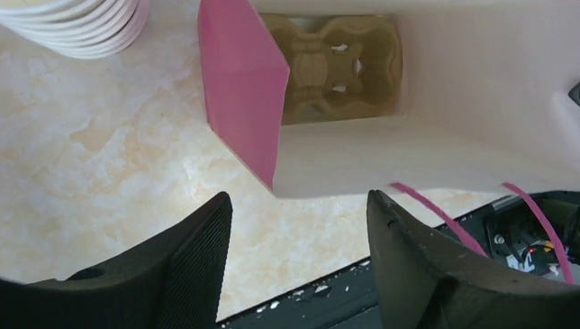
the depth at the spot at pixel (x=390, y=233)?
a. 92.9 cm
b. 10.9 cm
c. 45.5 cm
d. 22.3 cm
b.

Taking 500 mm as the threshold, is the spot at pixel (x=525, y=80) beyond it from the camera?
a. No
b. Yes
a.

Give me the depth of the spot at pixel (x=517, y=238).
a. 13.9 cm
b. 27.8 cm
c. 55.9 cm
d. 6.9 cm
c.

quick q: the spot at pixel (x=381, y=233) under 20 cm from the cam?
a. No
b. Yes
b.

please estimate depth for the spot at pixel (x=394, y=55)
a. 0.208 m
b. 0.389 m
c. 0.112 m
b.

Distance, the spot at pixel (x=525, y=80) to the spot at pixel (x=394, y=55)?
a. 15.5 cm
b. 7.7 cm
a.

